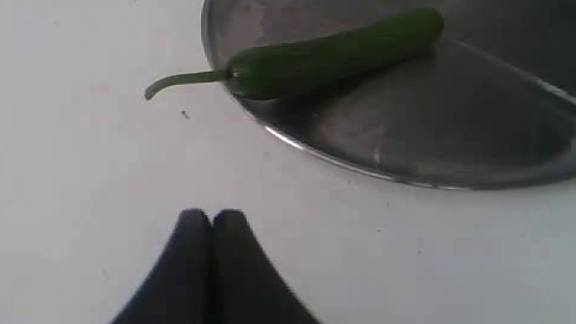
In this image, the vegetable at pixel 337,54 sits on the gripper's right.
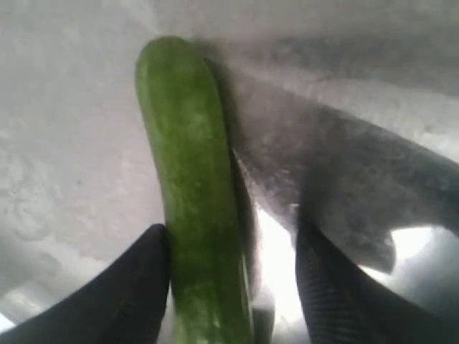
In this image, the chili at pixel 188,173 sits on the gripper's left.
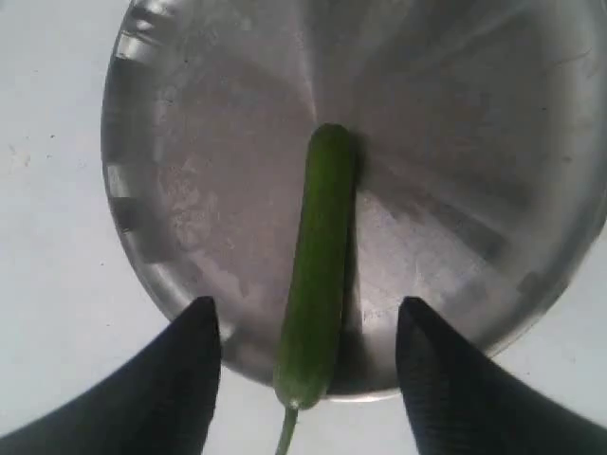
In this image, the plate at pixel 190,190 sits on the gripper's left.
